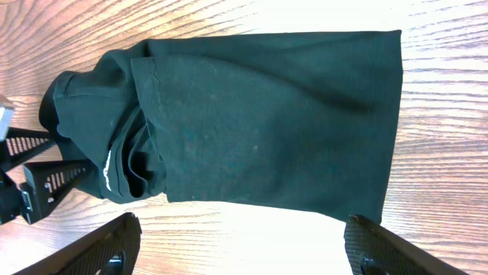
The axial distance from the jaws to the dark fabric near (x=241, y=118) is 14 cm.
